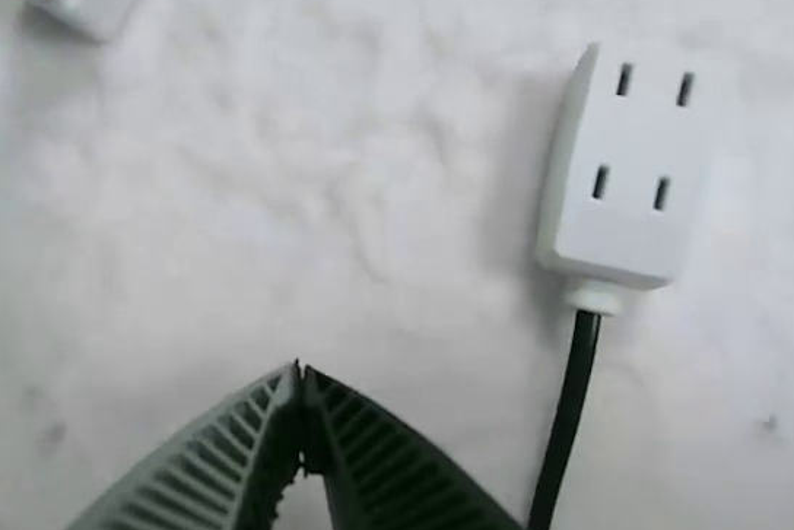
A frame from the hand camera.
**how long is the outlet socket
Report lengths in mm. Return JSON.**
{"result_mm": 40}

